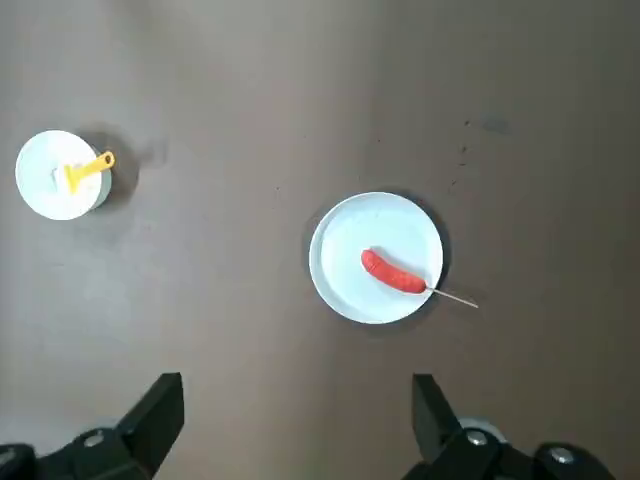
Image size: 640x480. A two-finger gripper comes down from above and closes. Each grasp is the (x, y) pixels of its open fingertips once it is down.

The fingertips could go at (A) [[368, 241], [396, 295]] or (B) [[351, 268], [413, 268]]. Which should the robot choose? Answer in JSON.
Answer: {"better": "A", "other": "slips"}

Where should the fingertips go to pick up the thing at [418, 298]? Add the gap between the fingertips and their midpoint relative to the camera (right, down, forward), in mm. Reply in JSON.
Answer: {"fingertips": [[357, 269], [386, 251]], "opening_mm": 48, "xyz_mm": [71, 26, 544]}

